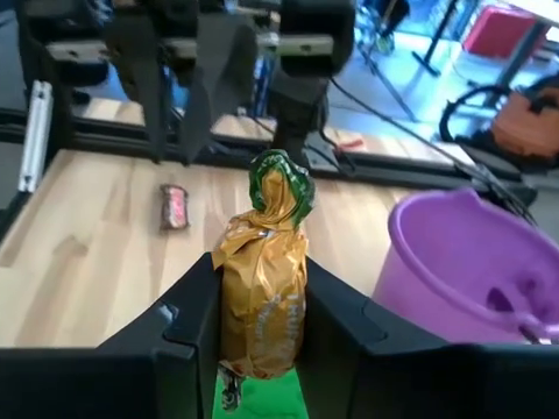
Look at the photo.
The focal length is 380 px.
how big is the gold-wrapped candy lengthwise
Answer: The overall length of the gold-wrapped candy works out to 5.3 centimetres.
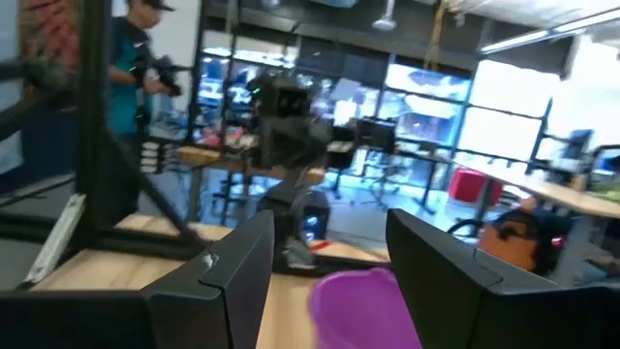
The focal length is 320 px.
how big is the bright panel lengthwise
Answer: The overall length of the bright panel works out to 103.3 centimetres.
